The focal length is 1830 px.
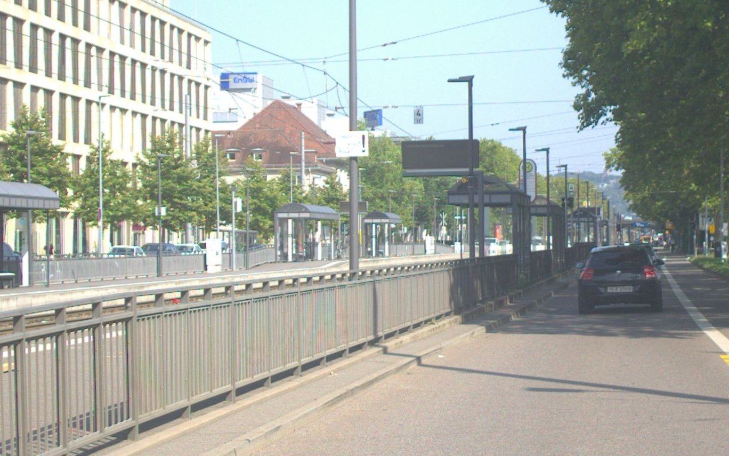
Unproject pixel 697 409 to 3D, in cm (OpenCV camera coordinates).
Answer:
(315, 170, 1720)

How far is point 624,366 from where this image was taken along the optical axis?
2285 cm

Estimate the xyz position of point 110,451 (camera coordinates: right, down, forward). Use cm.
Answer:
(-159, 139, 1143)

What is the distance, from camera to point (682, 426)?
15.4 meters

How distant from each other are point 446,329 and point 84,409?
1723cm

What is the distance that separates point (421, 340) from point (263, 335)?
9.60 m

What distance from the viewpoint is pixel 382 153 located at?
22112 millimetres

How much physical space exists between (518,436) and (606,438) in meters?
0.70

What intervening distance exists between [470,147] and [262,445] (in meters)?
26.9

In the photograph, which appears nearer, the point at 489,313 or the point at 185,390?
the point at 185,390

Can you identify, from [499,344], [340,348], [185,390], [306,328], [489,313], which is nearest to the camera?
[185,390]

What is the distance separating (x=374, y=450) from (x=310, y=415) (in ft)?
4.68

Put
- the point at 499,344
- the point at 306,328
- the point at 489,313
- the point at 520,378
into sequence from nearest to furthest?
1. the point at 306,328
2. the point at 520,378
3. the point at 499,344
4. the point at 489,313

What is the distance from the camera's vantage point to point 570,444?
14.0 metres

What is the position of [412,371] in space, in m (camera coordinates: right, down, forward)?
(0.53, 1.56, 20.02)

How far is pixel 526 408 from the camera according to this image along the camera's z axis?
670 inches

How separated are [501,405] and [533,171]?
40.1 metres

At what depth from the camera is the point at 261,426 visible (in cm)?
1378

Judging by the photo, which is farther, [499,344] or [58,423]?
[499,344]

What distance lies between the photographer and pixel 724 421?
15820mm

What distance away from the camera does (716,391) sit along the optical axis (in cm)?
1930

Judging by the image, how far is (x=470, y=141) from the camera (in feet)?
130

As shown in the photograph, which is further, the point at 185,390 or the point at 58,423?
the point at 185,390
